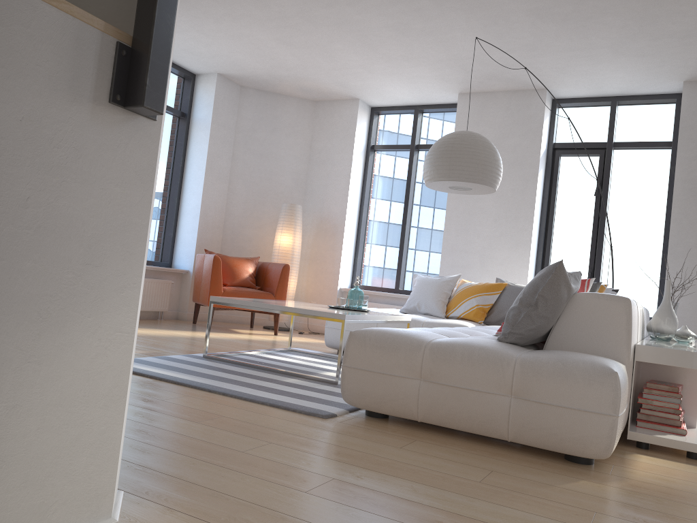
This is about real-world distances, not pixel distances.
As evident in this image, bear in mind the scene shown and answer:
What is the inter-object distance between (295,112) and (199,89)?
1.23 m

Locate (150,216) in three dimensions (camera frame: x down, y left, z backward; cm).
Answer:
(-10, 42, -129)

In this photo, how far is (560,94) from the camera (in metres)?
6.68

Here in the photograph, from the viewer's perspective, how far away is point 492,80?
6.49m

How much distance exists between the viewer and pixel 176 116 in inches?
290

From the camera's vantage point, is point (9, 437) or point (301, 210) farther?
point (301, 210)

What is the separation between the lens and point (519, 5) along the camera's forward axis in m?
4.81

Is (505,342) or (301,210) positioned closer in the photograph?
(505,342)

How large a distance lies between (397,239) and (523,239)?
5.75 ft

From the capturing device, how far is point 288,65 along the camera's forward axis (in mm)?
6756

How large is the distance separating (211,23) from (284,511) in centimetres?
530

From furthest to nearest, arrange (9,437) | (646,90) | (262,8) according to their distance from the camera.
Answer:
(646,90) > (262,8) > (9,437)

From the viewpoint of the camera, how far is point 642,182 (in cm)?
646

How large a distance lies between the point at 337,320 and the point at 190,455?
1.82 m

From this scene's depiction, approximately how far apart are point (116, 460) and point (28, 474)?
0.20 meters

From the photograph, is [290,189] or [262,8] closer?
[262,8]

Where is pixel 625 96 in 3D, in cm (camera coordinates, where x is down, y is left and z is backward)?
(-178, -298, -650)

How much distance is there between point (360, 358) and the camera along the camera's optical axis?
2.89 metres

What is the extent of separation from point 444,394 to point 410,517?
1.05 m

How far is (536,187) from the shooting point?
21.4 feet

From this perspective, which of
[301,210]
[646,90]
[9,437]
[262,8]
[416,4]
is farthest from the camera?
[301,210]

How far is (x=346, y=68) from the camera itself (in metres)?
6.64

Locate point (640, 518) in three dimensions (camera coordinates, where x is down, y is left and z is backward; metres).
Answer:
(0.81, -0.91, -1.89)
